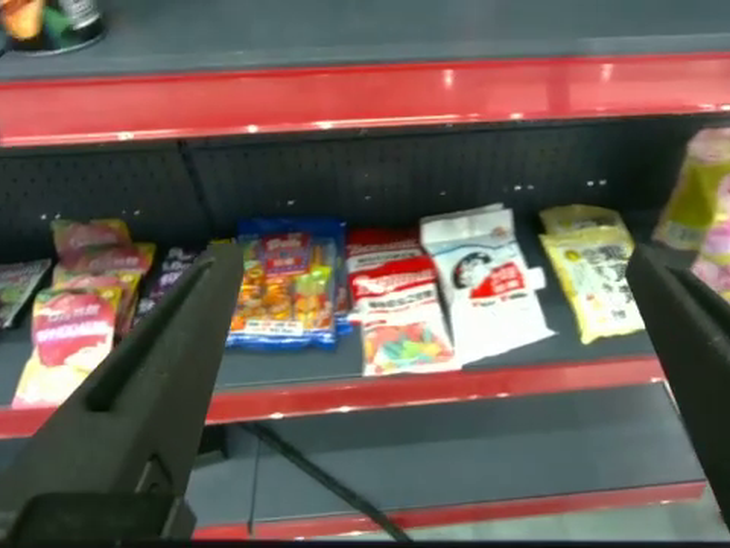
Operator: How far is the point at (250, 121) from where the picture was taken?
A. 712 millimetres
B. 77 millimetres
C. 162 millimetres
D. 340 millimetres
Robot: D. 340 millimetres
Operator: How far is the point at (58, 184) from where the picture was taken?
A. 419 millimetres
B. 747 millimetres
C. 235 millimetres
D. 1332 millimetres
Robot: B. 747 millimetres
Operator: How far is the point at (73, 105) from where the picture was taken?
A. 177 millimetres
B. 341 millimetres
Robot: B. 341 millimetres
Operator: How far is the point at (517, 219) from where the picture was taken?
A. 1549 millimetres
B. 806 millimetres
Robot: B. 806 millimetres
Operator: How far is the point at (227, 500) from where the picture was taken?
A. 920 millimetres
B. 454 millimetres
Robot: A. 920 millimetres
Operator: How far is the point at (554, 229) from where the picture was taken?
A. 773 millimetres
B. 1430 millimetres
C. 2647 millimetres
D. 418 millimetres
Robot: A. 773 millimetres
